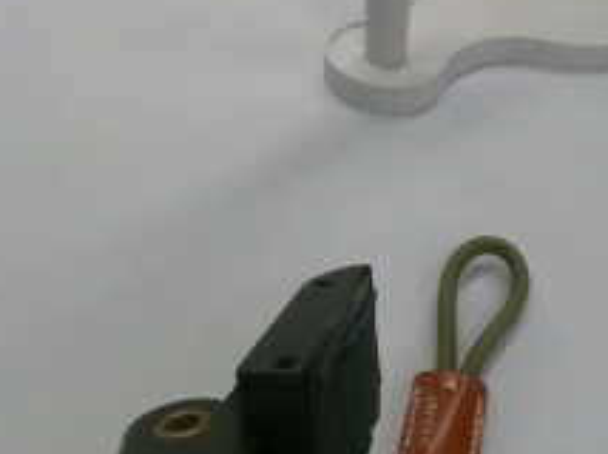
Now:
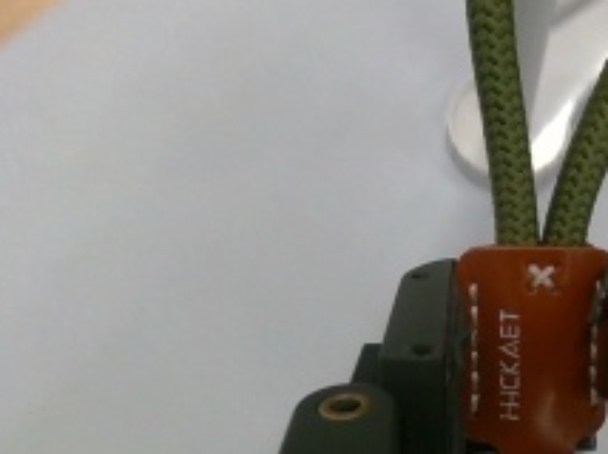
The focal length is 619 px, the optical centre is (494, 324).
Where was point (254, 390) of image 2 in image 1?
[28, 218]
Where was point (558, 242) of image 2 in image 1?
moved
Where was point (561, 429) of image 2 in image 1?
moved
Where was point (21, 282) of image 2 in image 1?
out of view
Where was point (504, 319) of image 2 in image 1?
moved
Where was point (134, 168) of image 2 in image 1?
out of view
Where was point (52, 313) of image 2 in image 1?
out of view
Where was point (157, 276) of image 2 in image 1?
out of view
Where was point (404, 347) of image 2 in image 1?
on the gripper
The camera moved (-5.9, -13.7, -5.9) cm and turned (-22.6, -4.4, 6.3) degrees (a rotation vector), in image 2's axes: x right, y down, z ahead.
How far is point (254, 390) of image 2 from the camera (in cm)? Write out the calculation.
Match in image 1: (28, 218)
Lens distortion: small
With the camera's turn undone = (28, 218) rotated by (22.6, 4.4, -6.3) degrees = (18, 7)
Shift in y = 7 − 390 = -383 px
Pixels from centre = 7 − 324 = -317 px
Depth = (focal length × move down − pixels from centre × move ahead) / shift = (619 × (-13.7) − (-317) × (-5.9)) / (-383) = (-8480.3 − 1870.3) / (-383) = -10350.6 / (-383) = 27.0 cm
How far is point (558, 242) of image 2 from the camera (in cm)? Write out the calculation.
Match in image 1: it moved, so can't triangulate
Depth by eye ≈ 10.8 cm
